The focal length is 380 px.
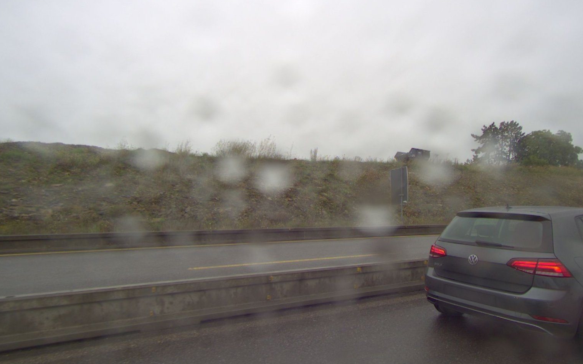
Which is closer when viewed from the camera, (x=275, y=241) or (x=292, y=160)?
(x=275, y=241)

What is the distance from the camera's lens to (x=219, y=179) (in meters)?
22.7

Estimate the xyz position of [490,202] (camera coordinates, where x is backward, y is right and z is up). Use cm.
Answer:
(-3305, 1731, -176)

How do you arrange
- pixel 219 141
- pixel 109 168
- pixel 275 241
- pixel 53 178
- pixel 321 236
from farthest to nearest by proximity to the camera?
1. pixel 219 141
2. pixel 109 168
3. pixel 53 178
4. pixel 321 236
5. pixel 275 241

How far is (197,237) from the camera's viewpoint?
12208 millimetres

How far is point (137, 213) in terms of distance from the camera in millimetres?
17257

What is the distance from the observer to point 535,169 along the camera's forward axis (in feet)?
158

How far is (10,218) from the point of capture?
15.3 metres

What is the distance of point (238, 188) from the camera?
22.2m

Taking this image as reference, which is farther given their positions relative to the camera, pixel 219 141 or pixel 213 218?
pixel 219 141

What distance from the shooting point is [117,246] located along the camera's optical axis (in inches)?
418

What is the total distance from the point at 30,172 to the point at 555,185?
49.9 meters

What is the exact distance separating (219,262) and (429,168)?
32.4 meters

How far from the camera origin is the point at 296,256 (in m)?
9.51

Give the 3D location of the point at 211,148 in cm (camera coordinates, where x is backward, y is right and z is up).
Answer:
(-2644, -561, 223)

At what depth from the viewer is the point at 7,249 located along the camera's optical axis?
9.56 metres

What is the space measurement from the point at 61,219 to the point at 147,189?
14.4ft

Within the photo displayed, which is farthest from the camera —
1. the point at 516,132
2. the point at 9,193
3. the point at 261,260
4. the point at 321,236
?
the point at 516,132

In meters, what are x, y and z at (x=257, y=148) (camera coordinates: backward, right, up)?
(-27.70, -2.50, 2.32)

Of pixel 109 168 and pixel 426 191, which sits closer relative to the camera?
pixel 109 168

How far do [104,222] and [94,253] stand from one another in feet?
24.5

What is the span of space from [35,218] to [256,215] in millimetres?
10112

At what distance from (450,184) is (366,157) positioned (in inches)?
311
